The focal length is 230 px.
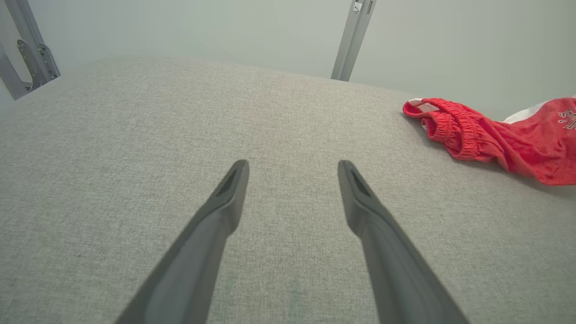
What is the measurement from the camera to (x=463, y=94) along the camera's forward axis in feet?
2.60

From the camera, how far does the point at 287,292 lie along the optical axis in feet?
0.53

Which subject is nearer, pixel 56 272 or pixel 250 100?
pixel 56 272

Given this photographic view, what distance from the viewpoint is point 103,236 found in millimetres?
160

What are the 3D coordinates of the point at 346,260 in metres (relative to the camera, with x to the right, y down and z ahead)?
(0.047, 0.079, 0.180)

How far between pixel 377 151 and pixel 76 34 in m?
0.96

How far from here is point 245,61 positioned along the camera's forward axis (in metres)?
0.72

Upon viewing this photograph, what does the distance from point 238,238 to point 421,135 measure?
11.34 inches

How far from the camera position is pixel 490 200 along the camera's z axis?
245mm

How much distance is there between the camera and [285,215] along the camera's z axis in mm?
196

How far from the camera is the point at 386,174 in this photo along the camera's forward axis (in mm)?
248

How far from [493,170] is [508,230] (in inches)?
3.89

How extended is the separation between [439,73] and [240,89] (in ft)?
2.45

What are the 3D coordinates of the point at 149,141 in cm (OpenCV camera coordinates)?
(-14.5, -2.2, 23.0)

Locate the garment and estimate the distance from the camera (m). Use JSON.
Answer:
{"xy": [455, 130], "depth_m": 0.276}

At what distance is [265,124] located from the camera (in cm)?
27.8

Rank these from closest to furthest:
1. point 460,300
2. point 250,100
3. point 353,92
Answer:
point 460,300 → point 250,100 → point 353,92

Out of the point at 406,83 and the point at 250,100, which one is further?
the point at 406,83
